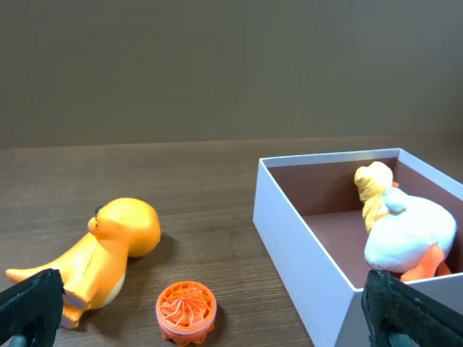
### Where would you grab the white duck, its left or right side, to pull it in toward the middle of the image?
left

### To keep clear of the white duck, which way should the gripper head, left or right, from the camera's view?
left

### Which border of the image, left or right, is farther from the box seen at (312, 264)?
left

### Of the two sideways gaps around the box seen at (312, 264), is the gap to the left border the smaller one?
no

